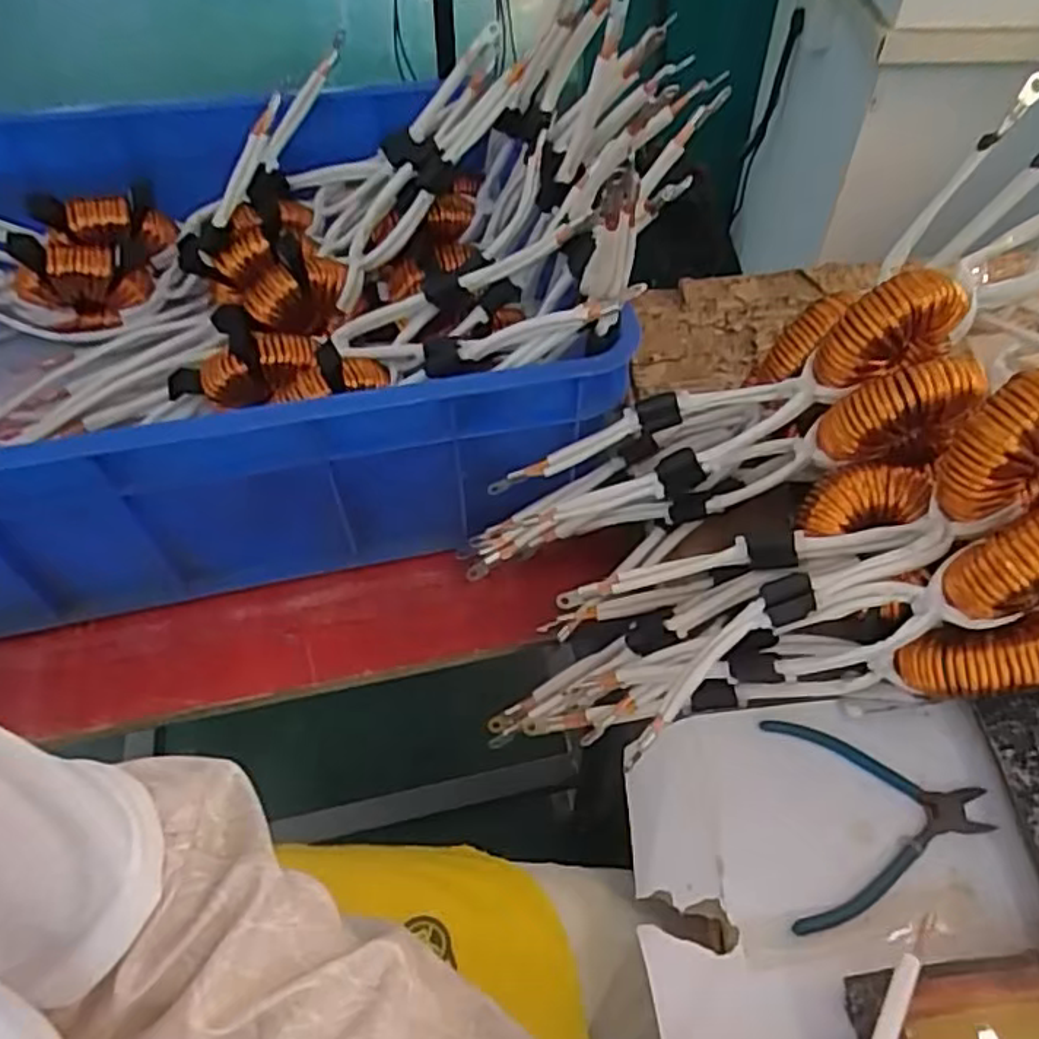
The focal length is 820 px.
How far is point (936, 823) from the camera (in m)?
0.51
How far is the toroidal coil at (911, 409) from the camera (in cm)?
56.7
